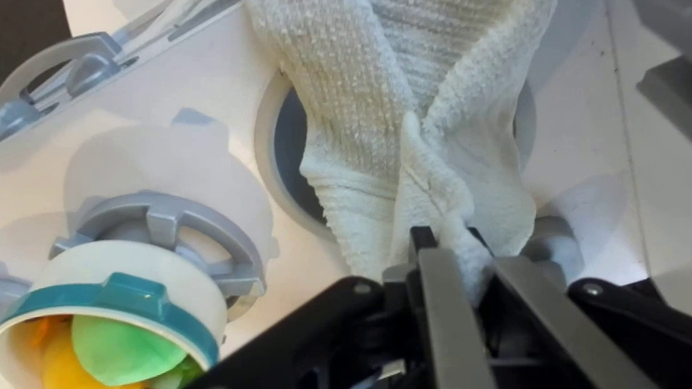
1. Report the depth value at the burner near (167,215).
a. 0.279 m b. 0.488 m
a
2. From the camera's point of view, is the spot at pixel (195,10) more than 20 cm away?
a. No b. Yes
b
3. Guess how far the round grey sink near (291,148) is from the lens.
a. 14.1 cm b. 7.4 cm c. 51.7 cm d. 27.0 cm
d
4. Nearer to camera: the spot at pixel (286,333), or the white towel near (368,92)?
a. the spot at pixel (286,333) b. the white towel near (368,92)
a
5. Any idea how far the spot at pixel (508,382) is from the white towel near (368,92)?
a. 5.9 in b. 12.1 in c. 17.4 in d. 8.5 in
a
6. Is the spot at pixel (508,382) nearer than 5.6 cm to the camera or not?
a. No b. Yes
a
